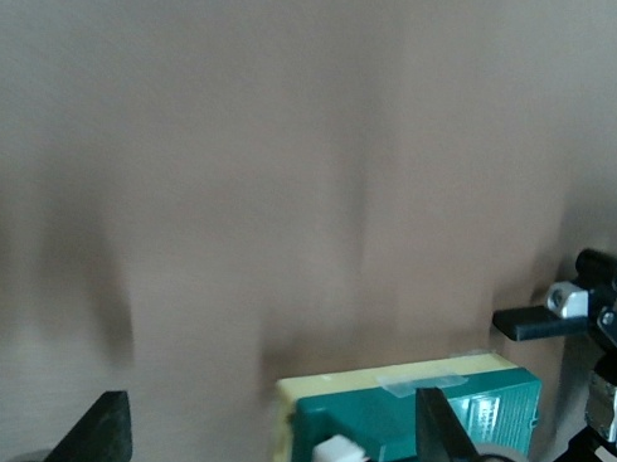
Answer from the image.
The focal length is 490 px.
(1) Depth to point 588,427, please. A rough figure will do.
Solution: 28 centimetres.
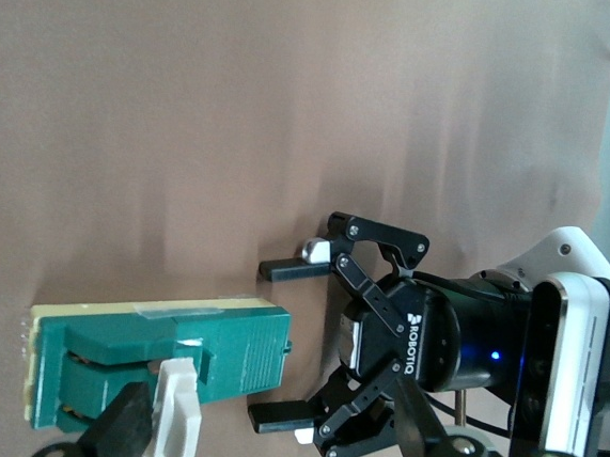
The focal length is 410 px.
(2) Depth to point 328,456, please. A rough figure will do.
Solution: 25 centimetres.
